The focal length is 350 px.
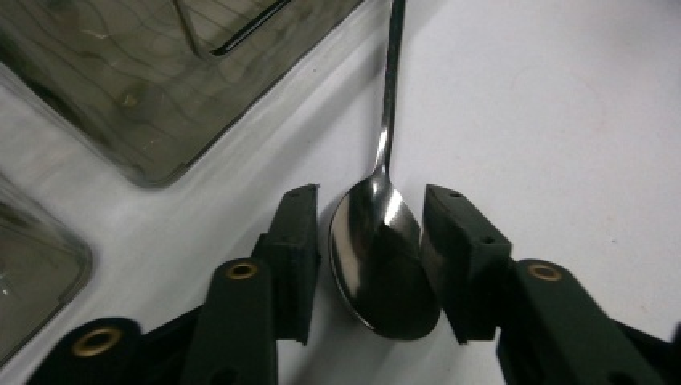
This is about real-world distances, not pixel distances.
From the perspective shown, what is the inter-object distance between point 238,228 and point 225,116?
0.128ft

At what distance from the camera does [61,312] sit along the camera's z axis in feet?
0.318

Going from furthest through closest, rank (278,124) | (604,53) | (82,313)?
(604,53) → (278,124) → (82,313)

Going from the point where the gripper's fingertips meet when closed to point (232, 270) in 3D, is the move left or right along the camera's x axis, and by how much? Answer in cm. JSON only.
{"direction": "left", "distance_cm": 3.0}

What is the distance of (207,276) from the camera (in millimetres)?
103

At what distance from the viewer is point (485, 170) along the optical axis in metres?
0.125

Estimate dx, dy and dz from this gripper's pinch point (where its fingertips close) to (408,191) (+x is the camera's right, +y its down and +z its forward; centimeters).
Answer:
(1.4, -0.8, 0.6)

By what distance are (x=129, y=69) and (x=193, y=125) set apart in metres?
0.030

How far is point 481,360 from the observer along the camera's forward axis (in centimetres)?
9.8

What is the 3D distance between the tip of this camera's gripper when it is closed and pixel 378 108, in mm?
45

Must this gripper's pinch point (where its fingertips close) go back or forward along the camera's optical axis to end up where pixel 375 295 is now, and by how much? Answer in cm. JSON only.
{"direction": "back", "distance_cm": 2.7}

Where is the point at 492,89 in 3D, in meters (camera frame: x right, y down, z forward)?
(0.062, -0.042, 0.142)

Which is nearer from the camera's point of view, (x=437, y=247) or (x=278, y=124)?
(x=437, y=247)

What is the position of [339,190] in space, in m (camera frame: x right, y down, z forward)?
(0.000, -0.001, 0.118)

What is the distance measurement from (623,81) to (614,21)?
3.9cm

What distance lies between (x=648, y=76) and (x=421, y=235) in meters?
0.140

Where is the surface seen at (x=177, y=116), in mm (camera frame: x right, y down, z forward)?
(-47, -22, 99)

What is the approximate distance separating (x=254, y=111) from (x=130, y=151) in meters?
0.046

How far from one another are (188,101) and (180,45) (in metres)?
0.017

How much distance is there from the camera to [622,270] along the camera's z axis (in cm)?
11.2

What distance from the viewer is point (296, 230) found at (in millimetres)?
74

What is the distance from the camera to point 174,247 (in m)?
0.107

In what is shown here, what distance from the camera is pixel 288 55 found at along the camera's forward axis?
0.429 feet

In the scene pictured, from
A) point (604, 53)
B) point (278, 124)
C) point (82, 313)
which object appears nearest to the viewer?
point (82, 313)

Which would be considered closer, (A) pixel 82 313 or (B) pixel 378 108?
(A) pixel 82 313

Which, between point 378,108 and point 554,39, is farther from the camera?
point 554,39

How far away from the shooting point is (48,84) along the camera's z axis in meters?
0.070
